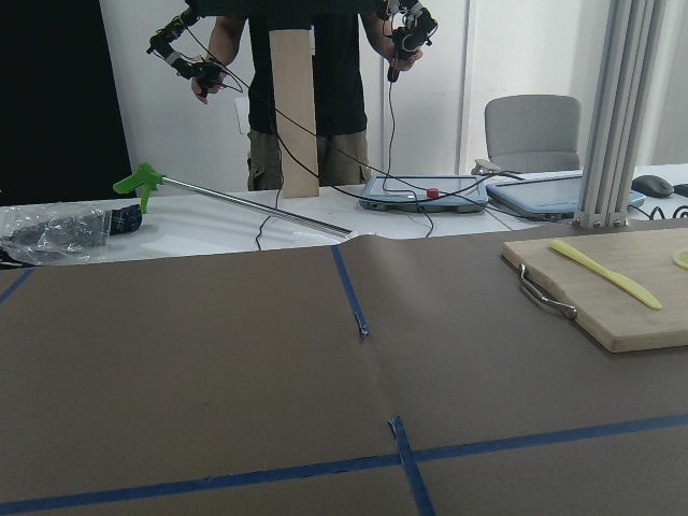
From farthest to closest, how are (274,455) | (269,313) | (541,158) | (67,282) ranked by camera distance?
(541,158)
(67,282)
(269,313)
(274,455)

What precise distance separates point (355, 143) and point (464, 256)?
1.02 meters

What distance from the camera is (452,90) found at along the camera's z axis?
8.108ft

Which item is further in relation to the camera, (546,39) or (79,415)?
(546,39)

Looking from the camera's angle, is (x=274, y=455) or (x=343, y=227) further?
(x=343, y=227)

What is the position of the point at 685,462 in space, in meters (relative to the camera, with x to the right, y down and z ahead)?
(0.227, 0.135, 0.330)

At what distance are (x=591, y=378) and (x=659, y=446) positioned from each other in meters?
0.08

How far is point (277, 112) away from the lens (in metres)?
1.18

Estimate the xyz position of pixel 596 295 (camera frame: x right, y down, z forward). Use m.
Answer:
(0.256, 0.035, 0.509)

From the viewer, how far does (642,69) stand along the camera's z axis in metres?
0.63

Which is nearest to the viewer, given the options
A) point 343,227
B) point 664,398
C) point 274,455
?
point 274,455

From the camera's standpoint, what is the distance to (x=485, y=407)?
15.20 inches

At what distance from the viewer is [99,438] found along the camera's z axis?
1.205 ft

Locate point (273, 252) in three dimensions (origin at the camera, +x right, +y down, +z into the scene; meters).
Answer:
(-0.097, -0.012, 0.684)

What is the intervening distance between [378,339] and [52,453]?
278 millimetres

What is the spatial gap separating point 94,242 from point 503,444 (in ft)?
2.83

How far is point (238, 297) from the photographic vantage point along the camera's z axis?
56.4 cm

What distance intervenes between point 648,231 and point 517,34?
2082mm

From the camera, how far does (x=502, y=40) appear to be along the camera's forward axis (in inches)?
94.76

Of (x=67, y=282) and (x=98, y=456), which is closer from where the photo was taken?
(x=98, y=456)

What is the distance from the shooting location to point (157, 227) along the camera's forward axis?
1088 mm

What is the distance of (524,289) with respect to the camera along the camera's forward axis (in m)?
0.56

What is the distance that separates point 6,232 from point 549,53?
2463 mm
